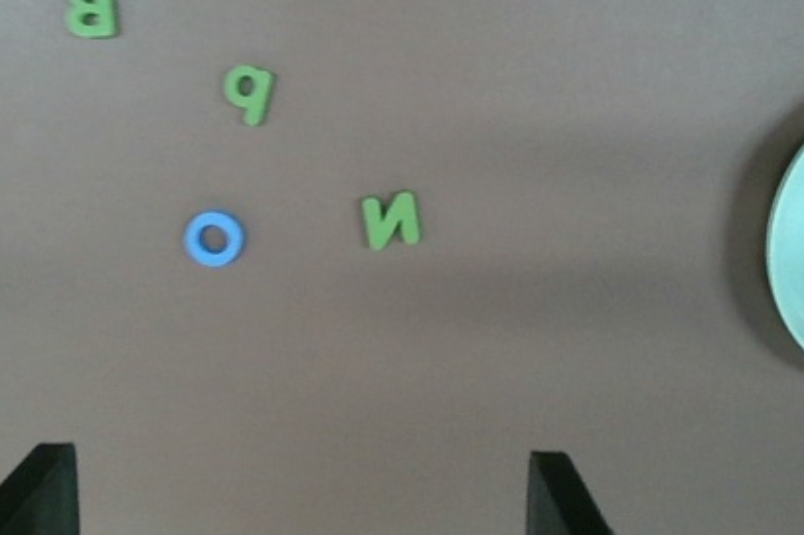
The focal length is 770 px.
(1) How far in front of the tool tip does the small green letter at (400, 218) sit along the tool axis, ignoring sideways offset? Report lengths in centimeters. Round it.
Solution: Approx. 30 centimeters
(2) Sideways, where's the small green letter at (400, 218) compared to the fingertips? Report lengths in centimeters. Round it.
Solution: 4 centimeters right
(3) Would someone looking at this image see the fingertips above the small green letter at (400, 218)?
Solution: No
